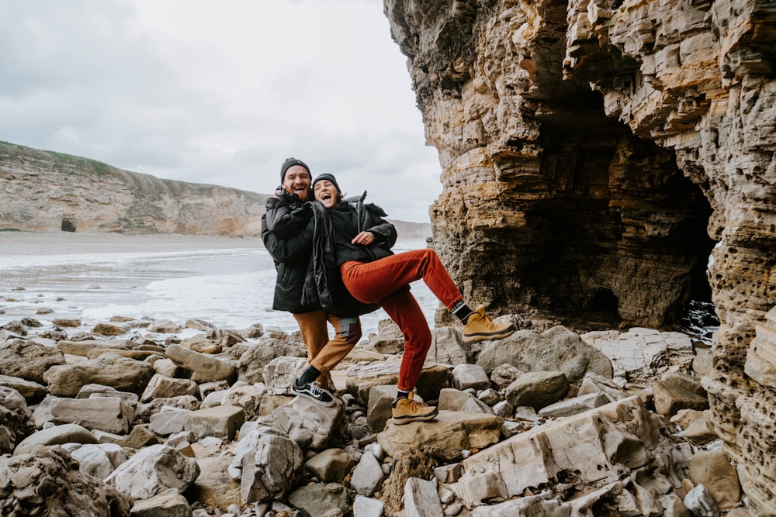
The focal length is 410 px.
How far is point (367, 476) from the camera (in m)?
2.807
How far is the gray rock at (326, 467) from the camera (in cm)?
288.4
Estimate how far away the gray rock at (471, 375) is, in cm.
418.0
